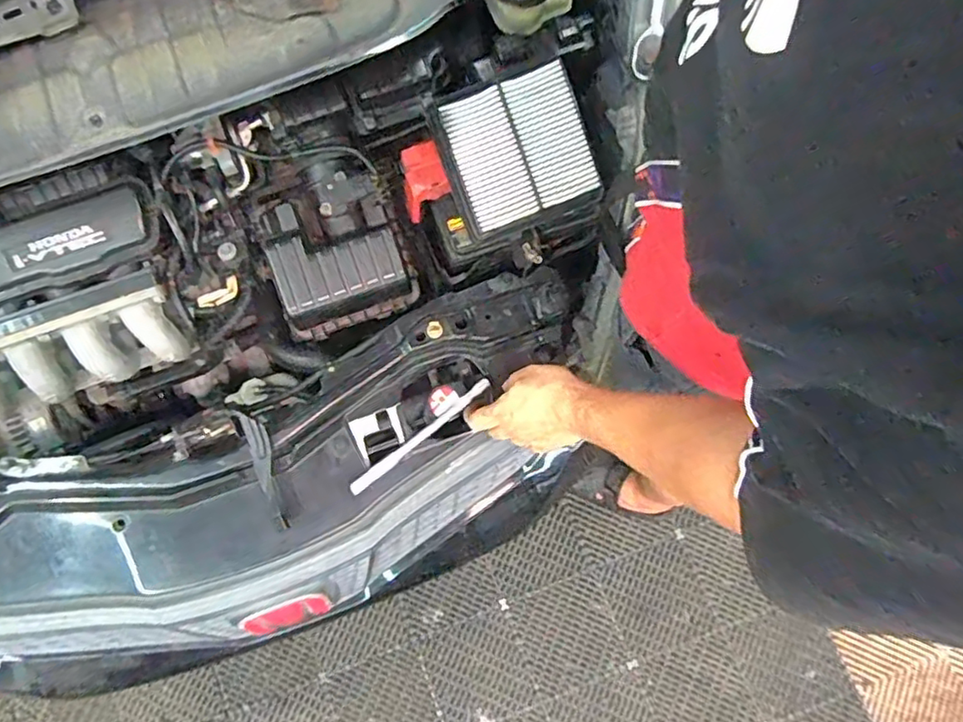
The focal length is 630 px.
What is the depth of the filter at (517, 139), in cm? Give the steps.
Edge pixels: (496, 81), (544, 227)
Real size ≈ 17.4 cm
Apparent size = √((544 - 496)² + (227 - 81)²) = 154 px
Depth = focal length · real size / apparent size = 630 · 17.4 / 154 = 71.2 cm
